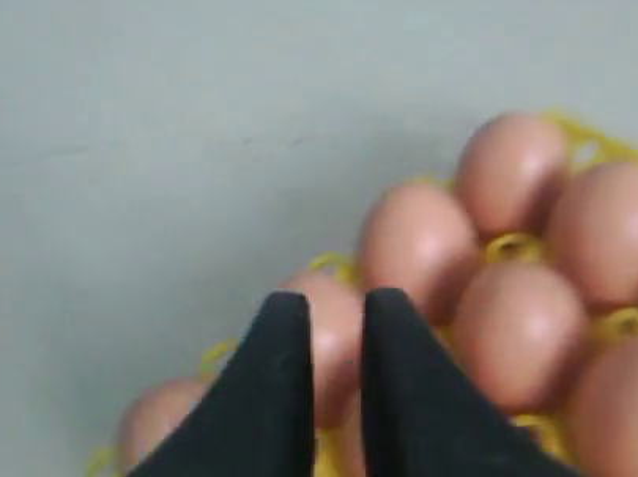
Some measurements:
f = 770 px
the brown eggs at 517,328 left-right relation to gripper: right
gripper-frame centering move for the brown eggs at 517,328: right 6 cm, then down 6 cm
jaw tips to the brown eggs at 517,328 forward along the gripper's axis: 10 cm
